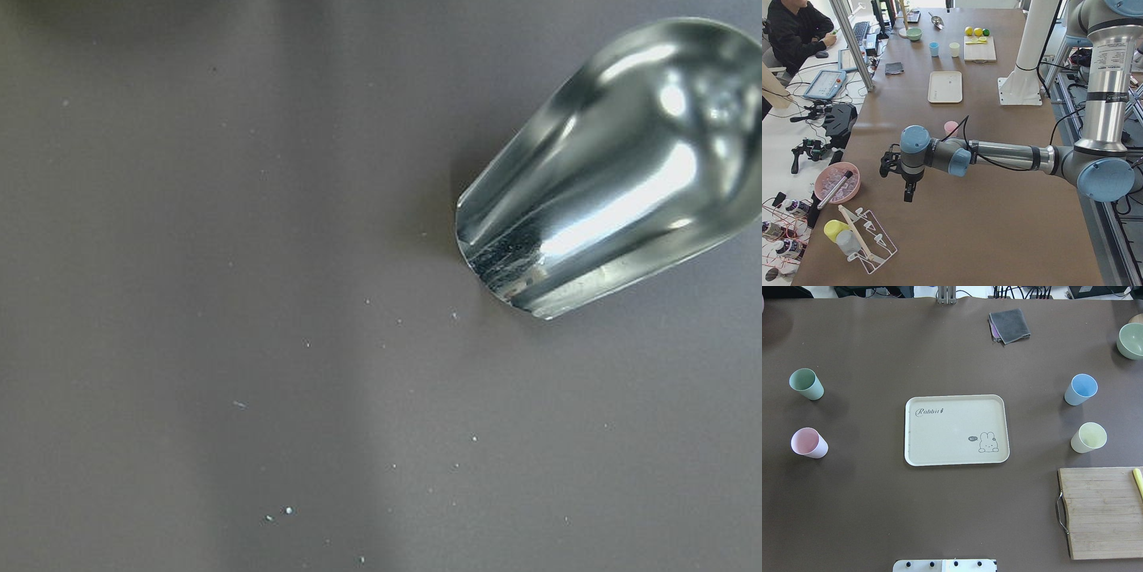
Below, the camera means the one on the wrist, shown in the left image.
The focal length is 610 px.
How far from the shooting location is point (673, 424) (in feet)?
0.98

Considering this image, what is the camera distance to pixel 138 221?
1.005 feet

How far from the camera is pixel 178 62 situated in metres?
0.30

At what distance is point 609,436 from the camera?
0.30 metres

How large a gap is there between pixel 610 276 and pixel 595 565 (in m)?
0.15

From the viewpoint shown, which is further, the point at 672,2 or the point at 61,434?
the point at 61,434

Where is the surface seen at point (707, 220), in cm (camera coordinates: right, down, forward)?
(14.3, -2.9, 26.4)

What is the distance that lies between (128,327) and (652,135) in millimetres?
267

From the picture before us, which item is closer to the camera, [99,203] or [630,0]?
[630,0]

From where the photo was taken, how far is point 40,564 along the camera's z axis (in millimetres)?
326

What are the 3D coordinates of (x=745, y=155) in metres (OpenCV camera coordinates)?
(0.157, -0.056, 0.258)

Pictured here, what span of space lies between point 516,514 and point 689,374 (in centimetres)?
11.1

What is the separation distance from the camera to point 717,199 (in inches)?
10.33

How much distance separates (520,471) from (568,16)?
224mm

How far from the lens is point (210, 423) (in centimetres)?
31.3

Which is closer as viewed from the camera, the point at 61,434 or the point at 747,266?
the point at 747,266

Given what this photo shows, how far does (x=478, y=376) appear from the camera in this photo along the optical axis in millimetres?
303

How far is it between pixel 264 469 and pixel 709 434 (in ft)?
0.73

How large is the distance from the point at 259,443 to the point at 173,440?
0.148ft

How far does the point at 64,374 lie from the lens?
0.32 meters

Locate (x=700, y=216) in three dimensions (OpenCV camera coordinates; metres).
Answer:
(0.141, -0.031, 0.264)
